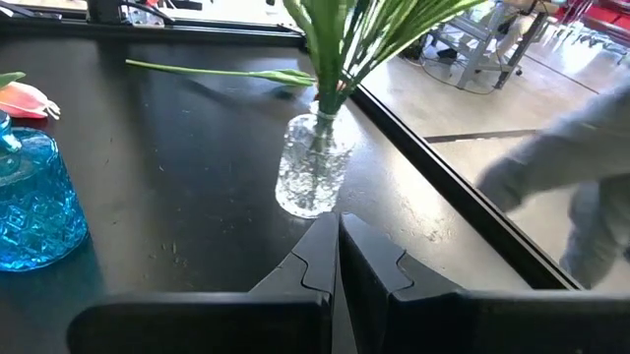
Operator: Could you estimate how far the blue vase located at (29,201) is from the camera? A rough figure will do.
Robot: Around 20 cm.
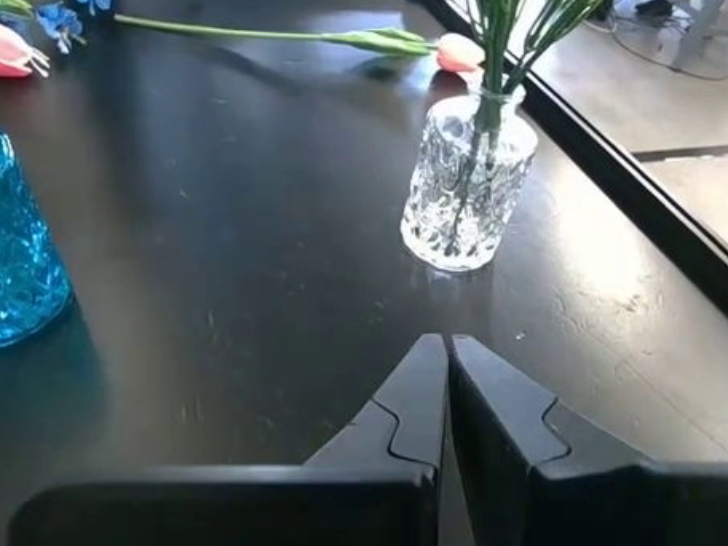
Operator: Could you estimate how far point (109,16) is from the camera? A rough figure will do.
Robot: Around 48 cm.
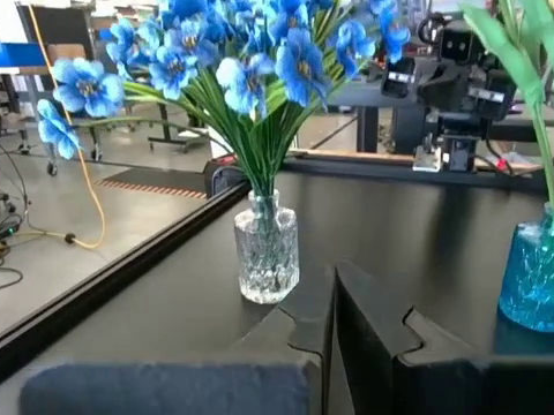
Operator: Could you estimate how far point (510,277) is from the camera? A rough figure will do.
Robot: Around 32 cm.
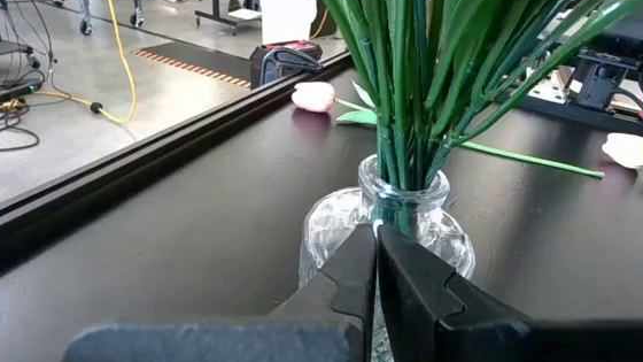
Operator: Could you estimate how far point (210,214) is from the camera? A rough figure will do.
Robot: Around 26 cm.
